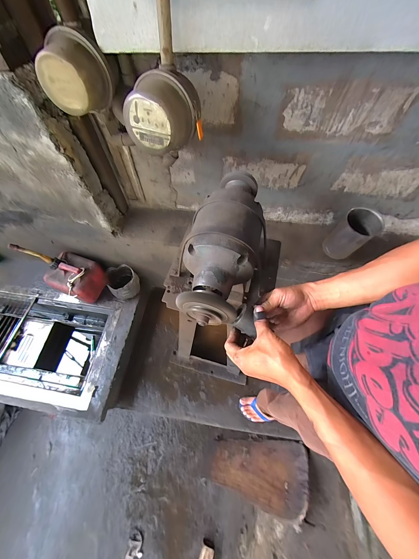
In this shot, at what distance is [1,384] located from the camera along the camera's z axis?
3.672ft

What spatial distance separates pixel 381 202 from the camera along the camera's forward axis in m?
0.91

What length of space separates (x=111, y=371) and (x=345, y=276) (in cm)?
114.2

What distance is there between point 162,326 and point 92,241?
0.65 meters

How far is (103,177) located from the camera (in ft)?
2.96

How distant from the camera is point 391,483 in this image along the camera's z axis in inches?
10.82

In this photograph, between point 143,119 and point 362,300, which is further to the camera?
point 143,119

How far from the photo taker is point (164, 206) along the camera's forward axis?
1.07 meters

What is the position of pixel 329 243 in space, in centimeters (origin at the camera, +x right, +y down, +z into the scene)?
(50.6, -16.1, 97.0)

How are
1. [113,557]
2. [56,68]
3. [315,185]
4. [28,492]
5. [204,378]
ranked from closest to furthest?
1. [56,68]
2. [315,185]
3. [204,378]
4. [113,557]
5. [28,492]

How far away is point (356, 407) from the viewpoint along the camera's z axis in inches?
12.96

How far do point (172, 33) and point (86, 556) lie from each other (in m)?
2.78

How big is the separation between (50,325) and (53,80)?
146.3 centimetres

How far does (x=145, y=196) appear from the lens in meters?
1.03

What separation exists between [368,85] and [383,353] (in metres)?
0.71

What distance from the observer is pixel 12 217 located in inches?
40.61

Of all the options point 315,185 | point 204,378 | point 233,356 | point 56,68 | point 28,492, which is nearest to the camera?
point 233,356

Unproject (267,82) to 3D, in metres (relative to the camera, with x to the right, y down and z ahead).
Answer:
(0.165, -0.565, 0.607)

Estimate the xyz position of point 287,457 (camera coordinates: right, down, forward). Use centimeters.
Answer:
(37.6, 86.0, 117.8)

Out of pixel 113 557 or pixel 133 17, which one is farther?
pixel 113 557

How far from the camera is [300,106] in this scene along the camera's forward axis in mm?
651

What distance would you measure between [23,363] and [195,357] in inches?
44.00

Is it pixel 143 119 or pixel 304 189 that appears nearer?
pixel 143 119
